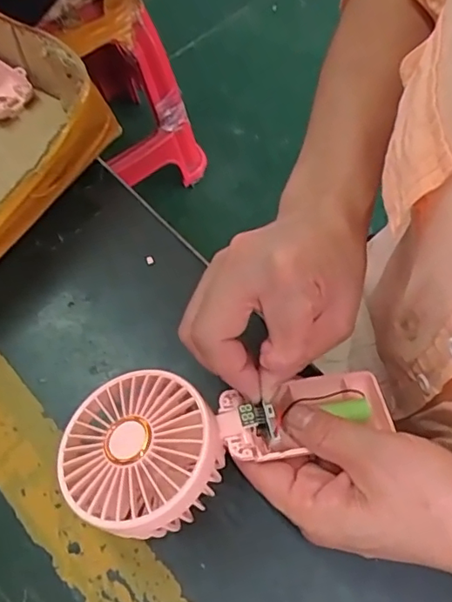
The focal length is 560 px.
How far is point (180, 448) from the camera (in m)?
0.291
